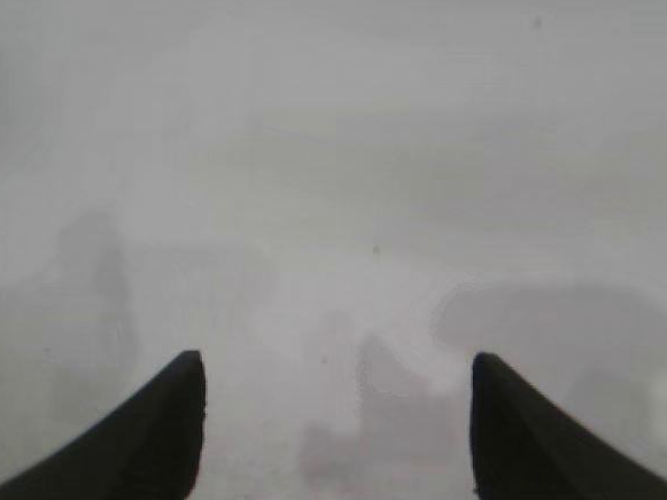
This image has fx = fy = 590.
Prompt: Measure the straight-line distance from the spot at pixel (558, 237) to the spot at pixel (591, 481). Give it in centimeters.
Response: Looks like 17.8cm.

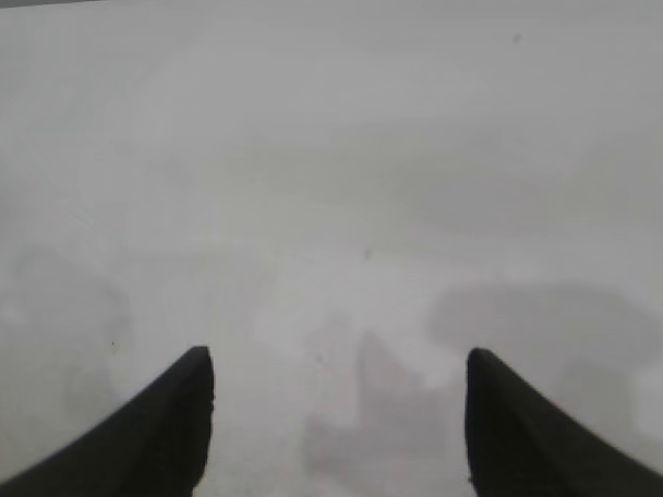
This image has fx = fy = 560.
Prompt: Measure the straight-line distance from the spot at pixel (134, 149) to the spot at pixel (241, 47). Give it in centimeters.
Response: Looks like 8.8cm.

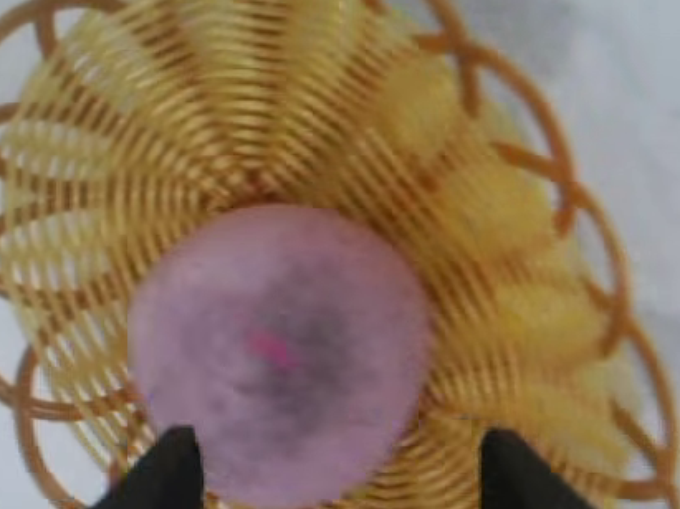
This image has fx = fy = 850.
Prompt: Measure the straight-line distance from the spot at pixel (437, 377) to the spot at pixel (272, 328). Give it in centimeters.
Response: Looks like 5.0cm.

